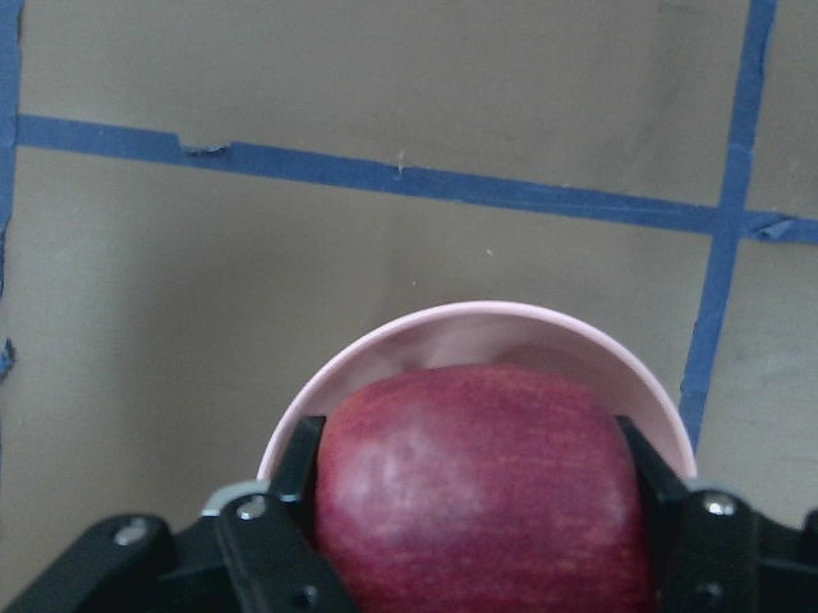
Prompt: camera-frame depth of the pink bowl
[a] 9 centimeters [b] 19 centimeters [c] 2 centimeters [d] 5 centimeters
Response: b

